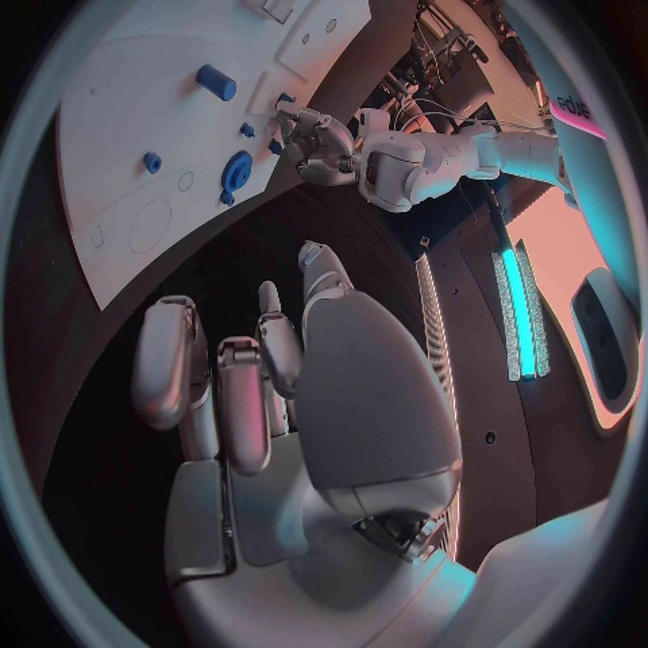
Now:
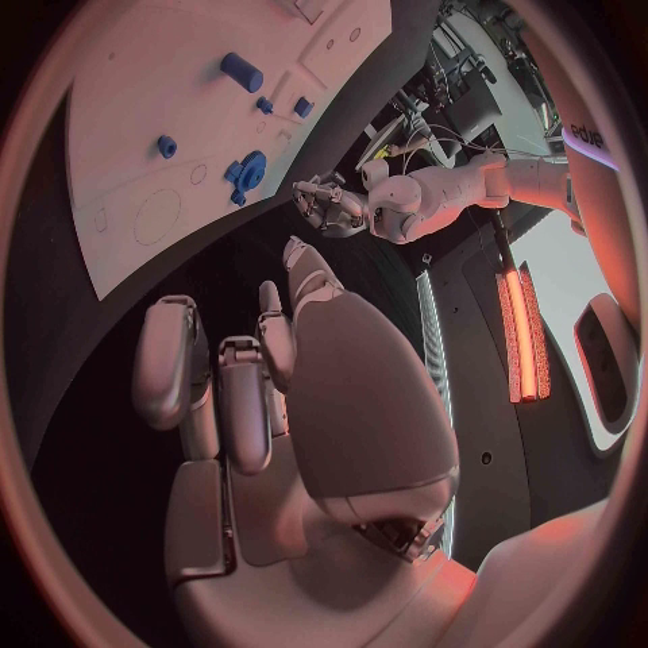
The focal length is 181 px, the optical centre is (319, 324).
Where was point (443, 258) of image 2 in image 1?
[441, 240]
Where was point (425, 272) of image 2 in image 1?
[424, 255]
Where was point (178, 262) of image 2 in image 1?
[174, 266]
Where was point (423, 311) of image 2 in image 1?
[422, 294]
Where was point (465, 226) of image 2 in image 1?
[461, 208]
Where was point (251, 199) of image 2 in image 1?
[240, 197]
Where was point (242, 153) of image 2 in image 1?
[226, 155]
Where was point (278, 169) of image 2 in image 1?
[265, 166]
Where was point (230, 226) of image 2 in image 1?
[221, 225]
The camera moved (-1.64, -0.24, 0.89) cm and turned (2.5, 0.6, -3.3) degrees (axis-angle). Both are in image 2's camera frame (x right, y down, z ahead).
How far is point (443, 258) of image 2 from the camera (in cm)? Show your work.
Match in image 1: (441, 240)
Lens distortion: too large to triangulate
Estimated depth ≈ 233.1 cm
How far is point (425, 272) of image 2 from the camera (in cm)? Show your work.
Match in image 1: (424, 255)
Lens distortion: too large to triangulate
Estimated depth ≈ 249.7 cm
